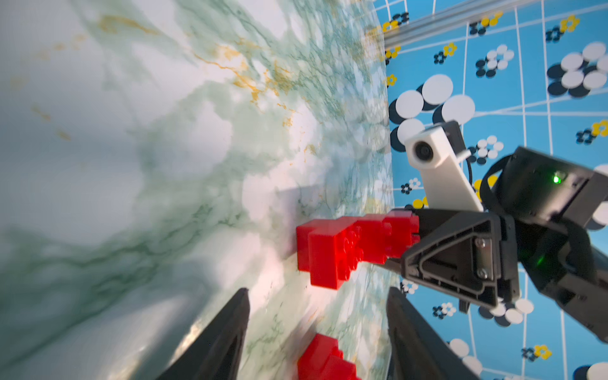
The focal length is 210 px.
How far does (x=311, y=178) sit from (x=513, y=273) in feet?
0.562

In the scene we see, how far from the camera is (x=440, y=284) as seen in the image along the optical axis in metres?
0.153

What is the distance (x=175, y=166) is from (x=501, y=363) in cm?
84.4

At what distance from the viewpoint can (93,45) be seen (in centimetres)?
6.5

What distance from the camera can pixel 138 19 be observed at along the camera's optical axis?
0.076 metres

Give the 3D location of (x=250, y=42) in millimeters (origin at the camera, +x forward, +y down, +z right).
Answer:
(126, -75, -38)

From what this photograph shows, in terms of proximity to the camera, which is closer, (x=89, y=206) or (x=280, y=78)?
(x=89, y=206)

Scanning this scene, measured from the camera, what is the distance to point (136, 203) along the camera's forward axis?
7.3 centimetres

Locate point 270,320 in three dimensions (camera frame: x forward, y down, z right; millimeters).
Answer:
(132, 83, -27)

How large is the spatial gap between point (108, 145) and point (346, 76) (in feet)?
0.892

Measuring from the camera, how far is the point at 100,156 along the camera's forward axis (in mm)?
65

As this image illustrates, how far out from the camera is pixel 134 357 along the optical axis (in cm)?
7.1

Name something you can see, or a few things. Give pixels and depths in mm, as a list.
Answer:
- held staircase (342, 250): 136 mm

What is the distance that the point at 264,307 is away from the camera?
0.127 m

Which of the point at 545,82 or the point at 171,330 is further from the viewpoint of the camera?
the point at 545,82

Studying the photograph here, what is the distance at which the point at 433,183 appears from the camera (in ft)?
0.710

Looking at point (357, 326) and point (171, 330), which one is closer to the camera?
point (171, 330)

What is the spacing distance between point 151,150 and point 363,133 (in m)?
0.314
